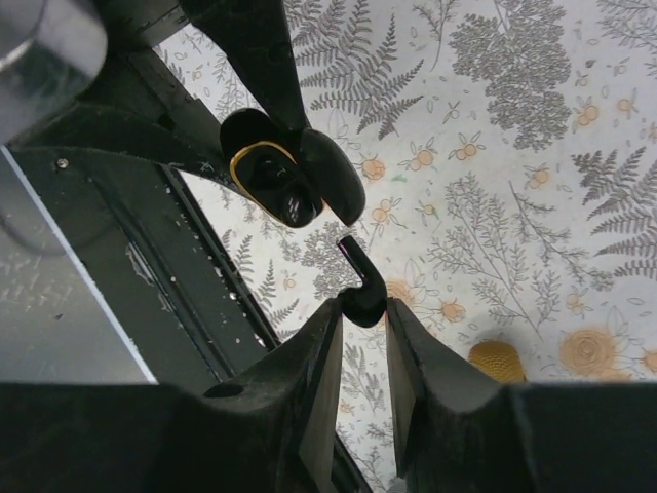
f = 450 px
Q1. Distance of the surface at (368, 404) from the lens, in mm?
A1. 408

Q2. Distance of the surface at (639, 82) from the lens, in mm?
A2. 318

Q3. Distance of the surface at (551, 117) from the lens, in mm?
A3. 336

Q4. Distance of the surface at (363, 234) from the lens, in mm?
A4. 386

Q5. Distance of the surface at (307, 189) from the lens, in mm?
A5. 178

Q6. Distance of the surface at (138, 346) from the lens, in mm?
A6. 452

